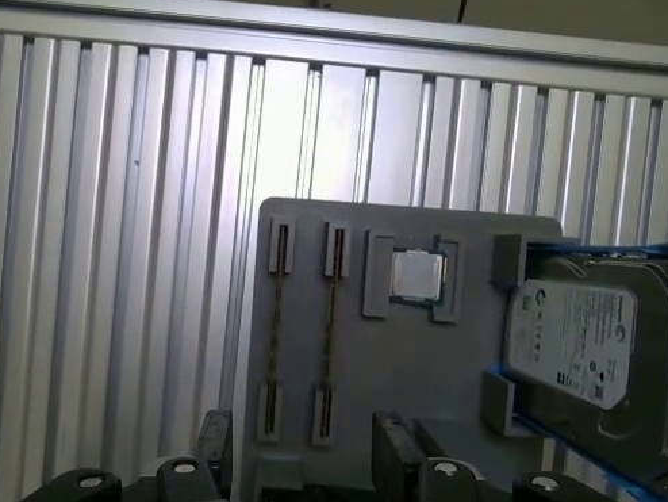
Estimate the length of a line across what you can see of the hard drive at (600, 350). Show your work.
Physical size ≈ 10.4 cm
Endpoints: (600, 252), (600, 463)
Size in pixels = 463 - 252 = 211 px
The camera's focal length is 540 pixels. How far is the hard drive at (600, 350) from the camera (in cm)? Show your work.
Distance = focal length × physical size / size in pixels = 540 × 10.4 / 211 = 26.6 cm
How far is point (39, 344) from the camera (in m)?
0.37
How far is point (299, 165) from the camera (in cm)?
36.5
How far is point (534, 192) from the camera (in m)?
0.37
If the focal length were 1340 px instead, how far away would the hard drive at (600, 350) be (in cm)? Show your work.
Distance = focal length × physical size / size in pixels = 1340 × 10.4 / 211 = 66.0 cm
